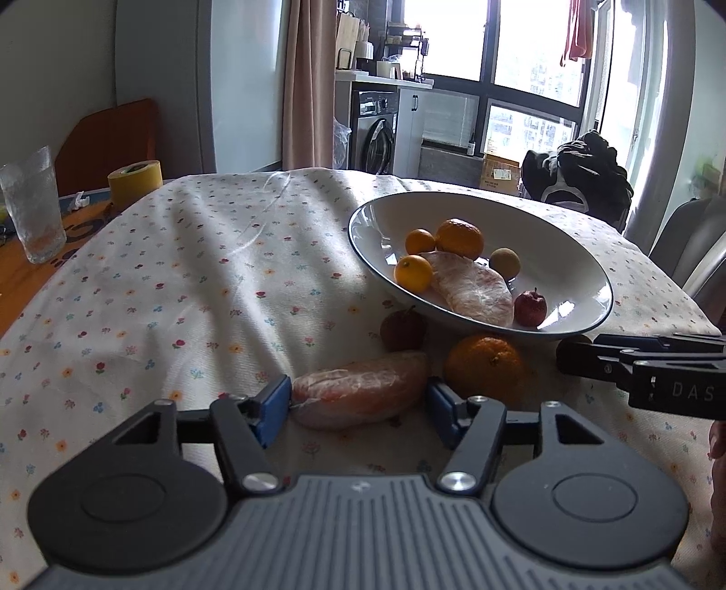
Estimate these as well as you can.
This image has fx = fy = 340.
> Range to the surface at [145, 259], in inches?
9.9
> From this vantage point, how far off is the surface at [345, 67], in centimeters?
138.5
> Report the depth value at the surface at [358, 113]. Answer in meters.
1.437
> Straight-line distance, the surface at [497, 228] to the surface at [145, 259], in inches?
12.7
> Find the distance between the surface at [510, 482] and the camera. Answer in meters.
0.055
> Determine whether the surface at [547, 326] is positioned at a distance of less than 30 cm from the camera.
yes
